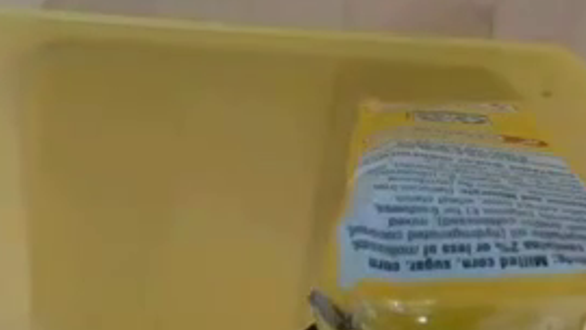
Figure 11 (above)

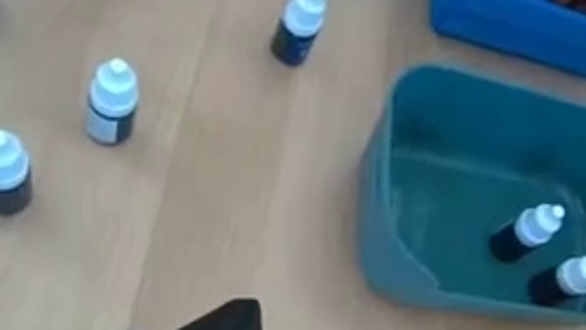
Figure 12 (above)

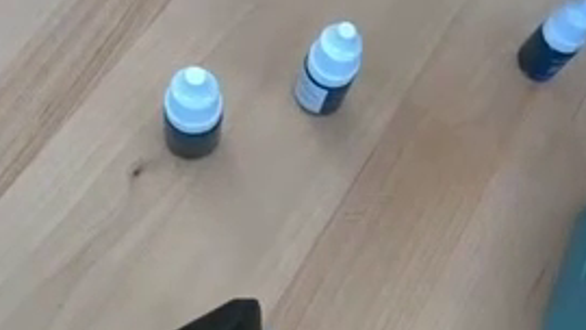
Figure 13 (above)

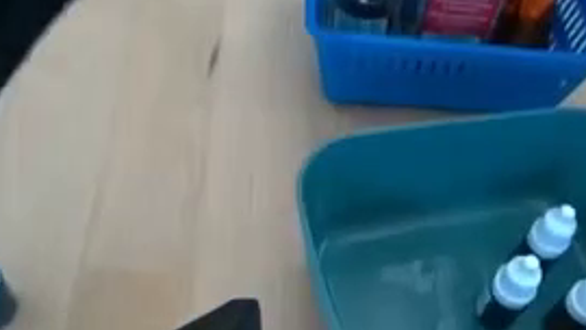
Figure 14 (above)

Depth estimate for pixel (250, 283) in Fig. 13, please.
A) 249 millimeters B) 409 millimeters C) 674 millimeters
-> A
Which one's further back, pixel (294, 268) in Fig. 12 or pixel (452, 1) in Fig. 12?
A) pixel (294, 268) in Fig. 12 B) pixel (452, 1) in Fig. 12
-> B
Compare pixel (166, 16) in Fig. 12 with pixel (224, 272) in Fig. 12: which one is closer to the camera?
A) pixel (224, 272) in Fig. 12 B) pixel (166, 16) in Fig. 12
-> A
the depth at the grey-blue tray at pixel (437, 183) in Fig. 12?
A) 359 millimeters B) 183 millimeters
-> A
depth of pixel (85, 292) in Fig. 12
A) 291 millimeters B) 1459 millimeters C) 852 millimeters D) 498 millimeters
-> A
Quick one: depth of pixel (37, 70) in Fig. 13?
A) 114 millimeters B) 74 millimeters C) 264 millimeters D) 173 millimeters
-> C
